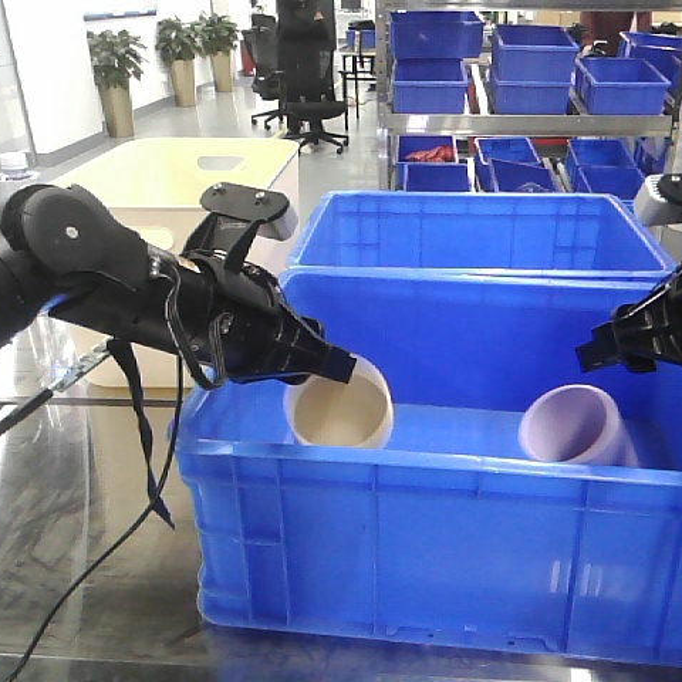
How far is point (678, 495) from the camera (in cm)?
44.8
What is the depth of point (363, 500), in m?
0.476
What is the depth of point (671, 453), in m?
0.707
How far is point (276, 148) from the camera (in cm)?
105.7
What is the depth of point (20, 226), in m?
0.323
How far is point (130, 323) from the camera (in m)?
0.378
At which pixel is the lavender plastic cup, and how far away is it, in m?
(560, 419), 0.606 m
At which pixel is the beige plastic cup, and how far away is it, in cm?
(340, 414), 60.1 cm
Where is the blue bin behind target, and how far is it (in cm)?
(347, 229), 105.3 cm
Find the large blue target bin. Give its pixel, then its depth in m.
(444, 540), 0.484 m
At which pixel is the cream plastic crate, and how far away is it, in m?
(157, 183), 1.083 m
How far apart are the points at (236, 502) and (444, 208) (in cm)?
64.9
